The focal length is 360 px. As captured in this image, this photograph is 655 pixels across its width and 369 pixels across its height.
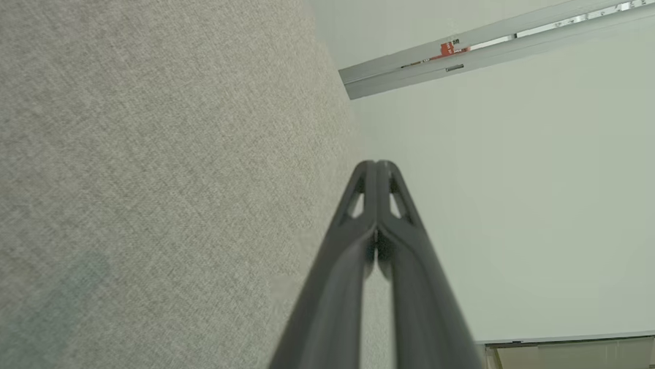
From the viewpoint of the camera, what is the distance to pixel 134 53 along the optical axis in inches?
6.71

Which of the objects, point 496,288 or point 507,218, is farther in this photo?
point 496,288

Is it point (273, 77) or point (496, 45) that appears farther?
point (496, 45)

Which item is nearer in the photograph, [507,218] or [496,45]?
[496,45]

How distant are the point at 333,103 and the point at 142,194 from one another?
24.6cm

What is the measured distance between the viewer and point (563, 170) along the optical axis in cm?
74.2

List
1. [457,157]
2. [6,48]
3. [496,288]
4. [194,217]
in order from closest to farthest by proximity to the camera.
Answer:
[6,48] < [194,217] < [457,157] < [496,288]

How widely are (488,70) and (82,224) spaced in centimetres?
69.8

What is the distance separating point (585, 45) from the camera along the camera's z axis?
58.1 cm

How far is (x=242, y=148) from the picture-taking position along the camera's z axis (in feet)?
0.744

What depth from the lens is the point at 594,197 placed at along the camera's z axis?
2.499 feet

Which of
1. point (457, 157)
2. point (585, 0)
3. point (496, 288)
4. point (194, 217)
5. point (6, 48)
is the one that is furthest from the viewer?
point (496, 288)

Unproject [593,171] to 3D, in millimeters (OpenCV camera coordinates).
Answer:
(589, -26, 724)

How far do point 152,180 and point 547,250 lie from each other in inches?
38.79

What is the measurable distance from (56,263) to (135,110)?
7.0 centimetres

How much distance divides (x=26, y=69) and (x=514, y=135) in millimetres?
785

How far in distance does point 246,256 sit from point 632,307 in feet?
3.949

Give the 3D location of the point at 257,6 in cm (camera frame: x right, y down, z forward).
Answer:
(-5.4, -13.7, 27.0)

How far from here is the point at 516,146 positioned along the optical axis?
73.7 centimetres

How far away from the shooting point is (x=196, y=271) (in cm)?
18.6

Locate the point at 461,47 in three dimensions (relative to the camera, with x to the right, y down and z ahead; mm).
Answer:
(259, -265, 644)

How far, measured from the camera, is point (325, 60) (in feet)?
1.261

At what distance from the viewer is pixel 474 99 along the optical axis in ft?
2.293
